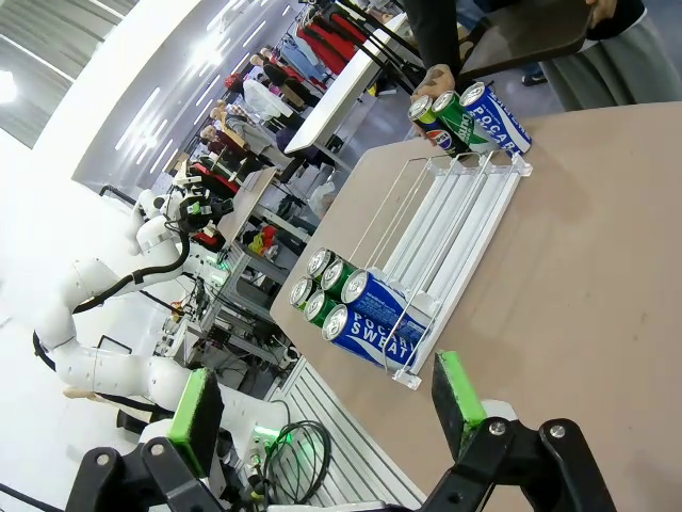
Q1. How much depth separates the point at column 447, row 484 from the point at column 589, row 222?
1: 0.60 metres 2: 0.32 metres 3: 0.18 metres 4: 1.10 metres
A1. 2

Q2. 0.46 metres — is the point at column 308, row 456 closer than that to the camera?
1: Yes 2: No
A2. 2

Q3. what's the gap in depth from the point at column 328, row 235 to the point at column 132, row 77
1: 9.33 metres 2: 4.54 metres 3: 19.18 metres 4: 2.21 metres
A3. 4

